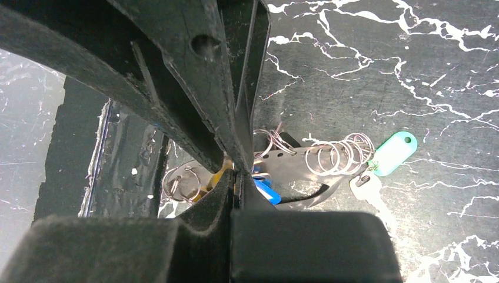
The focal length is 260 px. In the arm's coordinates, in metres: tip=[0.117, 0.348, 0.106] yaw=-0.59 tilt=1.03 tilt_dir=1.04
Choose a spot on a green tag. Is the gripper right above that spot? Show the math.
Green tag: pixel (399, 147)
Spot straight below the gripper: (249, 178)
Error right in the picture: about 0.136 m
Error up in the picture: about 0.026 m
Picture right, in the arm's axes = (cos(yaw), sin(yaw)) = (cos(-0.59), sin(-0.59)) = (0.831, -0.556)
Picture up, in the arm's axes = (-sin(yaw), cos(yaw)) = (0.556, 0.831)
Move = error right * picture right + error up * picture up = 0.136 * (0.831, -0.556) + 0.026 * (0.556, 0.831) = (0.127, -0.054) m
Target = tip + move = (0.117, 0.348) + (0.127, -0.054) = (0.244, 0.294) m
Length of the move = sqrt(0.127^2 + (-0.054)^2) = 0.138 m
Lined up (within 0.02 m)? 0.138 >= 0.02, so no
